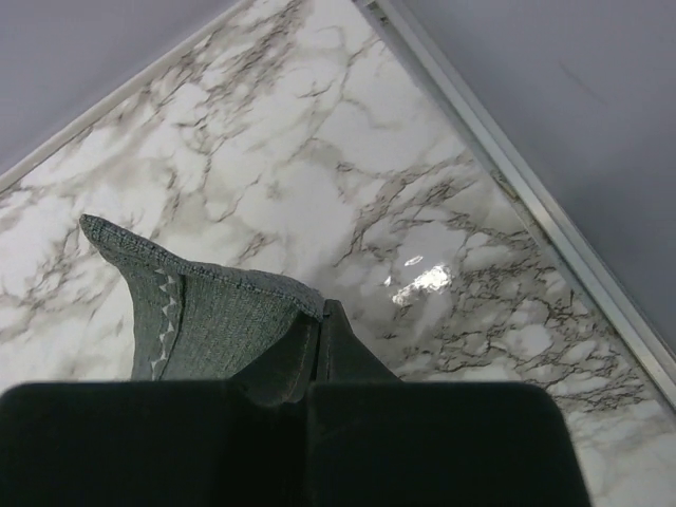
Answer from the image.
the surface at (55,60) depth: 34.0cm.
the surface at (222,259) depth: 34.5cm.
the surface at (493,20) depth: 27.0cm.
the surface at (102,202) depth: 37.2cm.
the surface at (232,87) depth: 36.2cm.
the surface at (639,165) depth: 22.3cm.
